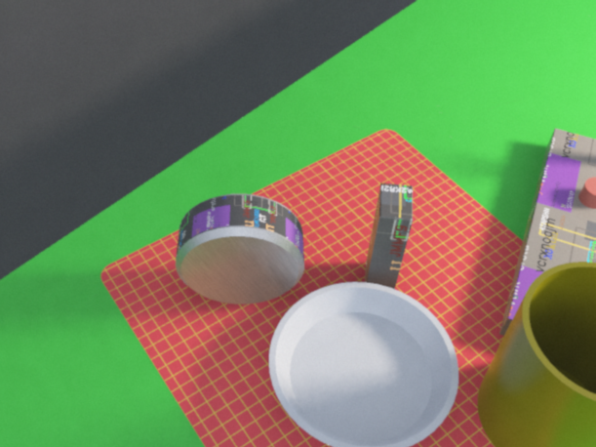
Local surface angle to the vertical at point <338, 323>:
90°
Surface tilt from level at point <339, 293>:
64°
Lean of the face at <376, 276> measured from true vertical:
0°
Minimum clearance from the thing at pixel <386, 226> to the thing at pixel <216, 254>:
4.5 cm
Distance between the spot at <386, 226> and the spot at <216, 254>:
10.9 cm
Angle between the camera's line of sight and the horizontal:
50°
